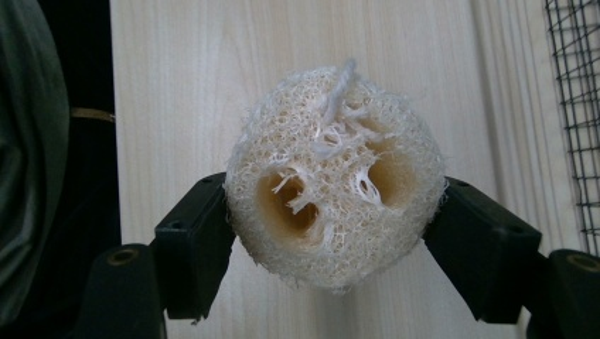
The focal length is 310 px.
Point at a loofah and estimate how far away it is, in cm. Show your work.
Position in the image: (336, 181)
Opposite edges: (271, 270), (390, 93)
Apparent size = √((390 - 271)² + (270 - 93)²) = 213 px
True size ≈ 5.2 cm
Depth = focal length × true size / apparent size = 310 × 5.2 / 213 = 7.6 cm
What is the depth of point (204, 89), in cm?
17.8
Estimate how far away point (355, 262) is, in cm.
7.2
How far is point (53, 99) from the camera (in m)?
0.27
